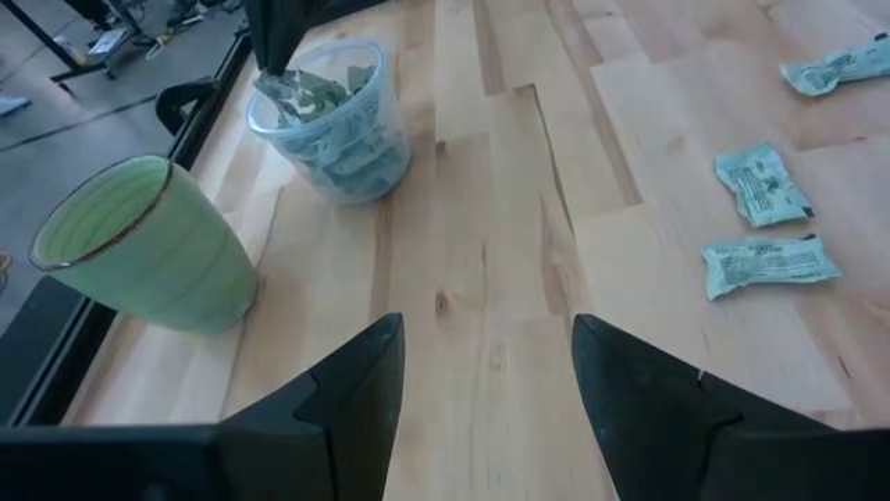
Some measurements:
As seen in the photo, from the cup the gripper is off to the right.
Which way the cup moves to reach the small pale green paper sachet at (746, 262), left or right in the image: right.
